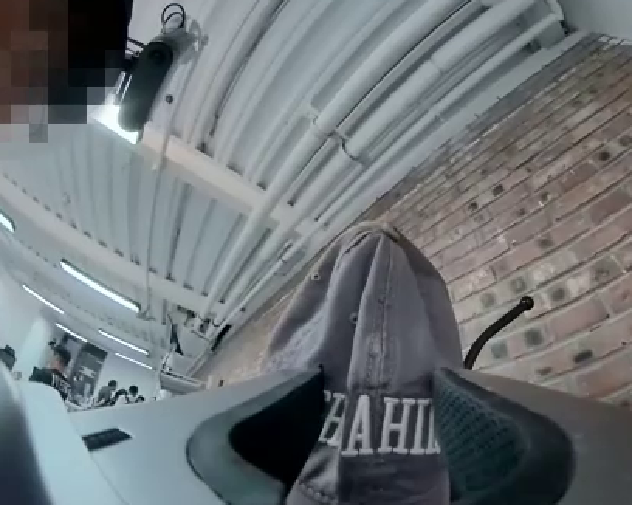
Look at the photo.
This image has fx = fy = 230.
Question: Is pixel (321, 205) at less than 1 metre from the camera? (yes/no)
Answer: no

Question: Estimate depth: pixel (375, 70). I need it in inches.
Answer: Looks like 27.7 inches.

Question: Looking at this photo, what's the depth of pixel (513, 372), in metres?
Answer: 0.317 metres from the camera.

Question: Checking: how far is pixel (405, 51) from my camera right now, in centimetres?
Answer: It's about 64.2 centimetres away.

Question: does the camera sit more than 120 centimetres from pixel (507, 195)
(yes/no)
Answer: no

